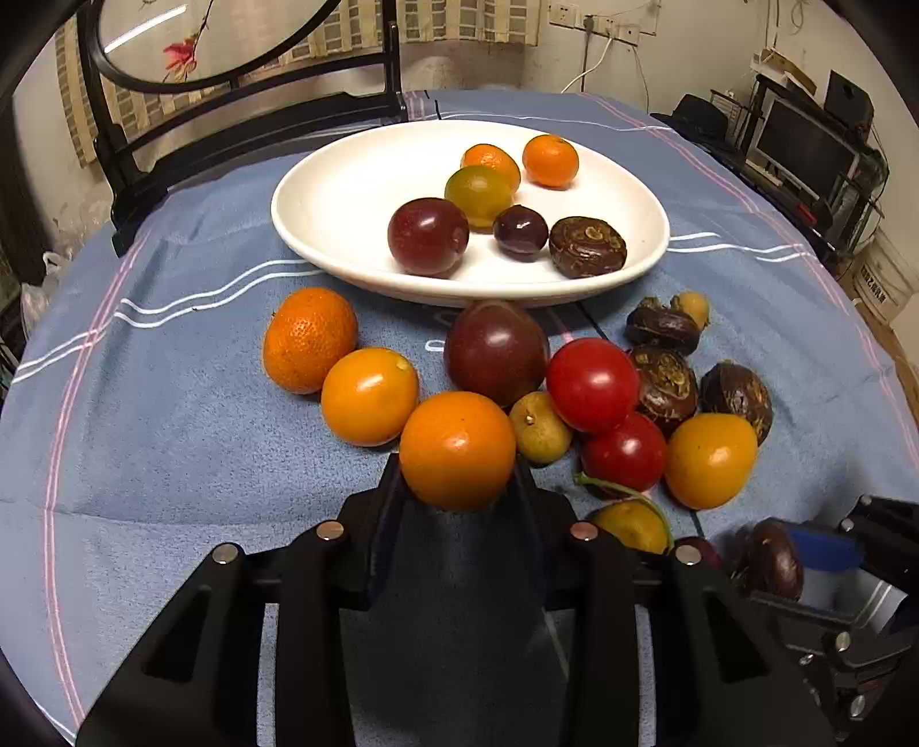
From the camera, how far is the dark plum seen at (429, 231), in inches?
Maybe 5.8 in.

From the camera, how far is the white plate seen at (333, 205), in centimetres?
That's 21.1 cm.

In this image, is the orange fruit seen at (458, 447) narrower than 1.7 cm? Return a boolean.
false

